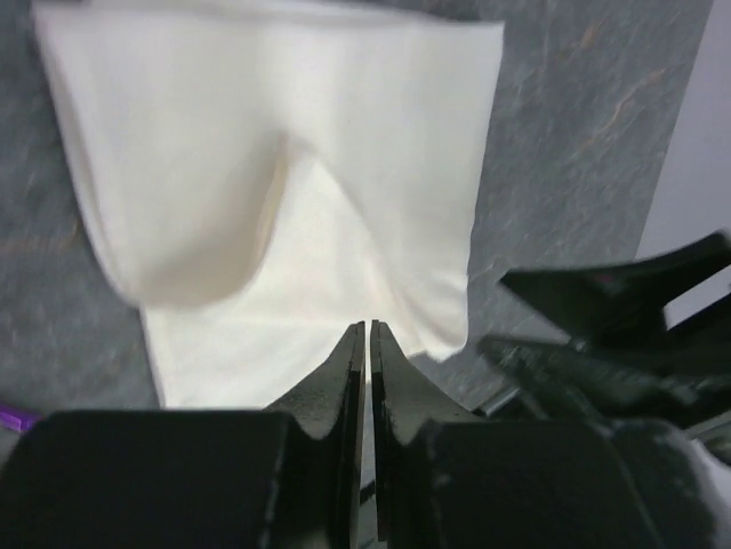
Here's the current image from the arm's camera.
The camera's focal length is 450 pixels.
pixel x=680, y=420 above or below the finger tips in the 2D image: Below.
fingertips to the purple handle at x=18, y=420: 0.169 m.
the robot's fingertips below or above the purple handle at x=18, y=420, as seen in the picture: Above.
